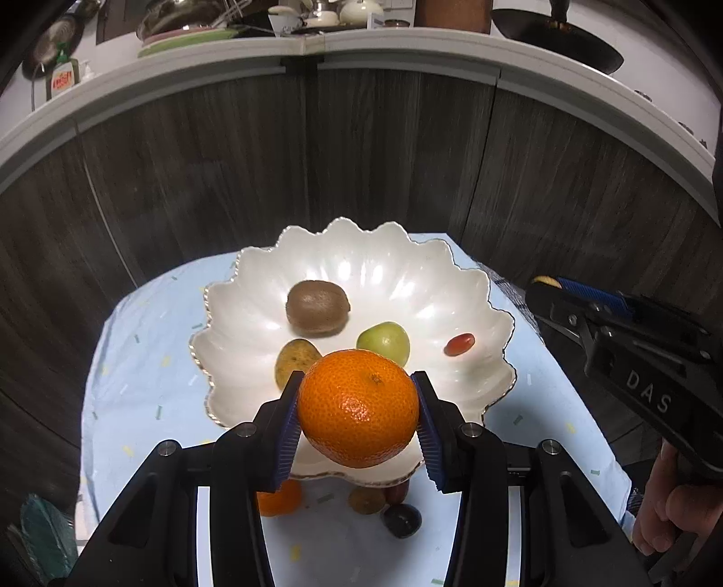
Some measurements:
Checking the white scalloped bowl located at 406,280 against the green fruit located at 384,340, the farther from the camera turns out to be the white scalloped bowl.
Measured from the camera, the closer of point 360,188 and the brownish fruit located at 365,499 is the brownish fruit located at 365,499.
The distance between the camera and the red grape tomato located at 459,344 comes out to 0.256 m.
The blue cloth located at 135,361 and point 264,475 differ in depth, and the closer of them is point 264,475.
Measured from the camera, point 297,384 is 0.104 m away.
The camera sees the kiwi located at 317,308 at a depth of 0.255 m.
